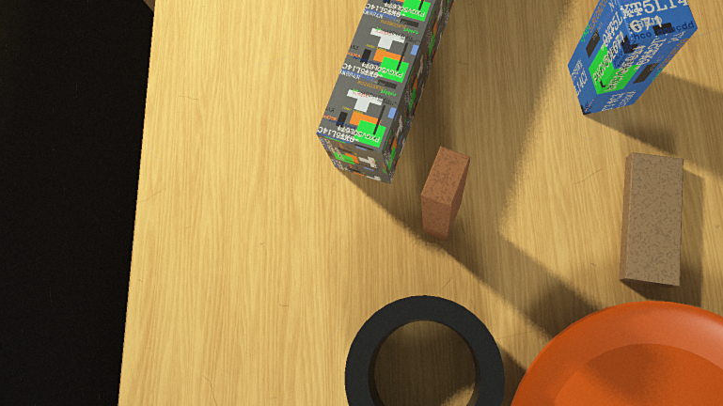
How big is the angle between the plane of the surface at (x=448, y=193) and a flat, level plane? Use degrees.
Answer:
roughly 1 deg
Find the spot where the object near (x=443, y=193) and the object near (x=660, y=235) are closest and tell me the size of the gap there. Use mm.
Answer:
roughly 127 mm
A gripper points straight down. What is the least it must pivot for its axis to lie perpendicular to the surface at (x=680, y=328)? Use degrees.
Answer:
roughly 27 deg
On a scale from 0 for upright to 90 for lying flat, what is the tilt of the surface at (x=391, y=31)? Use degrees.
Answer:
roughly 90 deg
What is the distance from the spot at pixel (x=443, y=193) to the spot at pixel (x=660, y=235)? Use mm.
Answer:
roughly 198 mm
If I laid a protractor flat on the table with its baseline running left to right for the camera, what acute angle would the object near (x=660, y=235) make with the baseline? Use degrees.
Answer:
roughly 80 deg
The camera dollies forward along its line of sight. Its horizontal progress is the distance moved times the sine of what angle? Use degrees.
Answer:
roughly 15 deg
